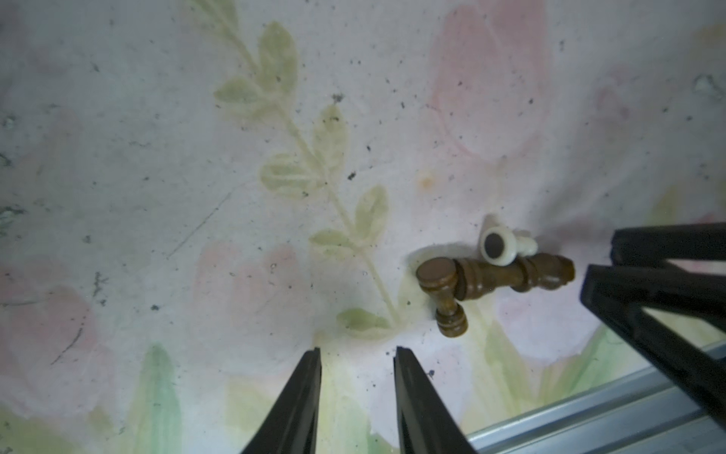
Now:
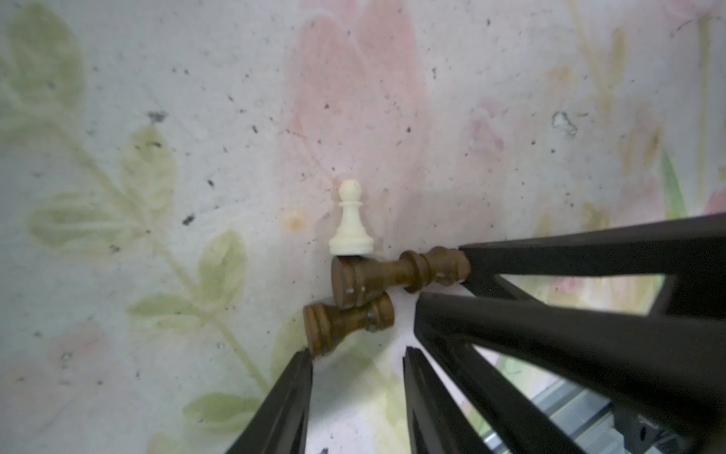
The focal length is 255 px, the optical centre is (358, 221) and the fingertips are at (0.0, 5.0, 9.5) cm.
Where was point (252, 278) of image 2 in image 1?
[391, 224]
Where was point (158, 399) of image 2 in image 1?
[322, 305]
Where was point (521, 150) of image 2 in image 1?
[650, 117]
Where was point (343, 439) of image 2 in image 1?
[447, 366]
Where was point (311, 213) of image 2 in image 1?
[439, 174]
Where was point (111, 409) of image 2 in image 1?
[295, 306]
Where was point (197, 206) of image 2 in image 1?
[358, 165]
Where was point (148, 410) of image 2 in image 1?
[316, 312]
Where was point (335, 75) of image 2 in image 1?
[469, 56]
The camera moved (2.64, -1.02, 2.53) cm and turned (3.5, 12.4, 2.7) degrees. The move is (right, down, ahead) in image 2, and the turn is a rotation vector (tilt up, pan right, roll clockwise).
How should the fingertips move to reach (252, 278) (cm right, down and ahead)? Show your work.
Match in image 1: (391, 224)
Lens distortion: small
Corrected for the turn = (391, 224) rotated by (-3.5, -12.4, -2.7) degrees = (336, 239)
Parallax in x = 336 - 252 = 84 px
Pixels from centre = 336 - 358 = -22 px
Depth = (focal length · move right - pixels from centre · move ahead) / parallax = (255 · 2.64 - (-22) · 2.53) / 84 = (673.2 - (-55.66)) / 84 = 728.86 / 84 = 8.7 cm
Right of the camera = (x - centre x) · depth / focal length = (252 - 358) · 8.7 / 255 = -3.6 cm
Down from the camera = (y - centre y) · depth / focal length = (278 - 221) · 8.7 / 255 = 1.9 cm
From the fingertips = (right, down, depth) - fingertips = (-3.6, 1.9, 8.7) - (0.0, 5.0, 9.5) = (-3.6, -3.1, -0.8) cm
Between the fingers? no
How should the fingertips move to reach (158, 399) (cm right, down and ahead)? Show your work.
Match in image 1: (322, 305)
Lens distortion: small
Corrected for the turn = (322, 305) rotated by (-3.5, -12.4, -2.7) degrees = (266, 331)
Parallax in x = 266 - 158 = 108 px
Pixels from centre = 266 - 358 = -92 px
Depth = (focal length · move right - pixels from centre · move ahead) / parallax = (255 · 2.64 - (-92) · 2.53) / 108 = (673.2 - (-232.76)) / 108 = 905.96 / 108 = 8.4 cm
Right of the camera ≈ -6.6 cm
Down from the camera ≈ 5.5 cm
From the fingertips = (right, down, depth) - fingertips = (-6.6, 5.5, 8.4) - (0.0, 5.0, 9.5) = (-6.6, 0.5, -1.1) cm
Between the fingers? no
